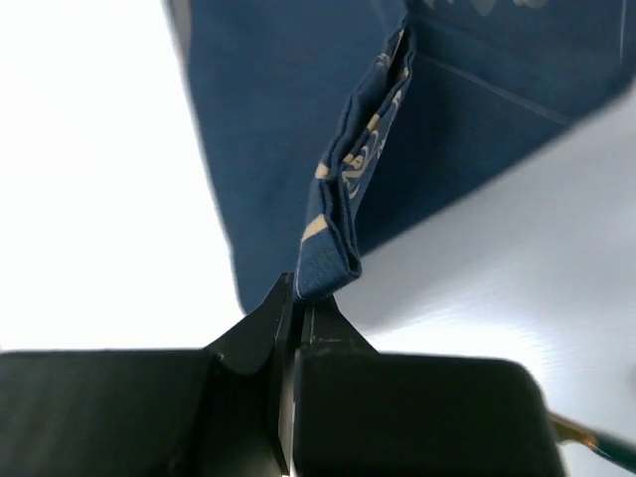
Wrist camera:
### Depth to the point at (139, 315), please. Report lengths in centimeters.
The point at (139, 315) sits about 38.4 cm away.

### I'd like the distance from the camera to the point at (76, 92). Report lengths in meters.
Depth: 0.374 m.

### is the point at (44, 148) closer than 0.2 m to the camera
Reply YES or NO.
NO

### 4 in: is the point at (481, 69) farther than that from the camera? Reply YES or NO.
YES

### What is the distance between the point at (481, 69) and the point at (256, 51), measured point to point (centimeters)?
Looks like 15.8 cm.

